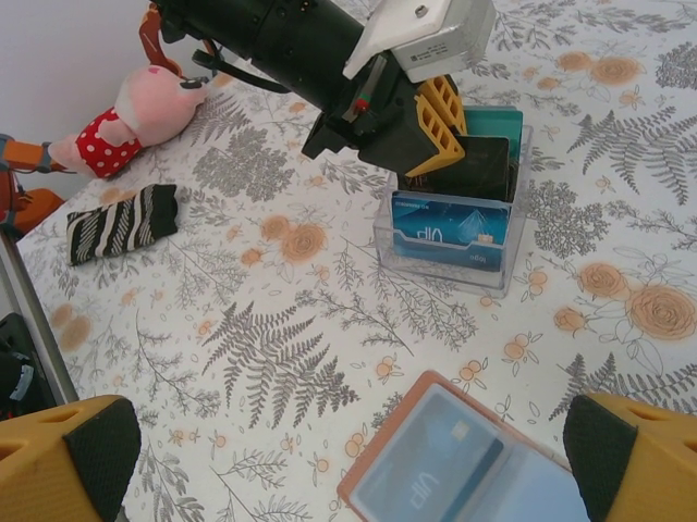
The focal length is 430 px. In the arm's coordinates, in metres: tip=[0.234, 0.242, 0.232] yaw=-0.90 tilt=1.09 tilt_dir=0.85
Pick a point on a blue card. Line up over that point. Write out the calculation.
Blue card: pixel (452, 462)
Where the gripper would land: (460, 504)
Offset right in the image ≈ -0.002 m
Offset up in the image ≈ 0.023 m
Image right, in the arm's axes = (cos(yaw), sin(yaw)) = (cos(-0.90), sin(-0.90)) = (0.622, -0.783)
Image up, in the arm's axes = (-sin(yaw), cos(yaw)) = (0.783, 0.622)
Move = offset right × image right + offset up × image up = -0.002 × (0.622, -0.783) + 0.023 × (0.783, 0.622) = (0.017, 0.016) m
Goal = tip + move = (0.234, 0.242) + (0.017, 0.016) = (0.251, 0.258) m
Length of the move = √(0.017² + 0.016²) = 0.023 m
Lined up already (within 0.02 m)? 0.023 ≥ 0.02, so no
